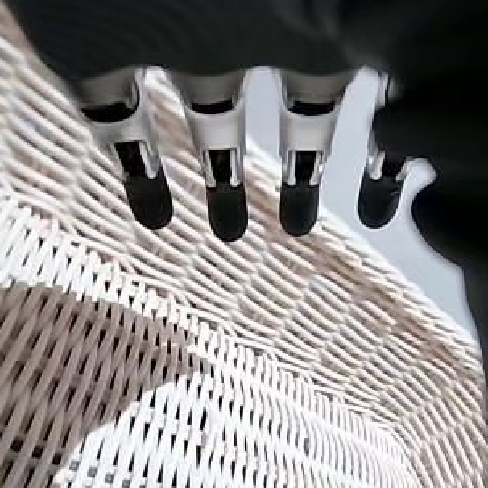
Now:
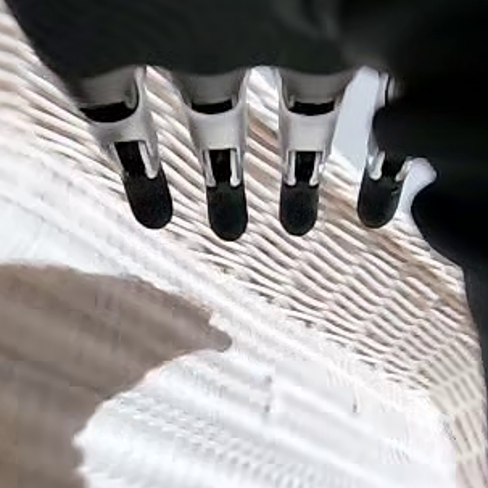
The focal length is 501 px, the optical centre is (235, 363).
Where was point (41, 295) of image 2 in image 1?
out of view
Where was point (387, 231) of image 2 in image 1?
[341, 250]
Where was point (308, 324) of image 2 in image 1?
[257, 352]
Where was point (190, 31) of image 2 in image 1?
on the gripper
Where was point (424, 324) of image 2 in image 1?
[383, 351]
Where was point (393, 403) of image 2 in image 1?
[354, 437]
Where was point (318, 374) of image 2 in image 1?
[268, 407]
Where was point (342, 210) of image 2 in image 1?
hidden
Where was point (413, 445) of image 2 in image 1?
[376, 483]
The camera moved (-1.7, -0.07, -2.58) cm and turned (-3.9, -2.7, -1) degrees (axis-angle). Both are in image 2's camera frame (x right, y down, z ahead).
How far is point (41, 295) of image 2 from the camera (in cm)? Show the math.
In image 1: out of view, so can't triangulate
Depth by eye ≈ 17.8 cm
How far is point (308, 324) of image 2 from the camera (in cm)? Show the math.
In image 1: (257, 352)
Lens distortion: small
Corrected for the turn = (257, 352) rotated by (3.9, 2.7, 1) degrees = (281, 318)
Shift in x = 281 - 308 = -27 px
Pixels from centre = 281 - 235 = 46 px
Depth = (focal length × move right - pixels from centre × move ahead) / shift = (501 × (-1.7) - 46 × (-2.58)) / (-27) = (-851.7 - (-118.68)) / (-27) = -733.02 / (-27) = 27.1 cm
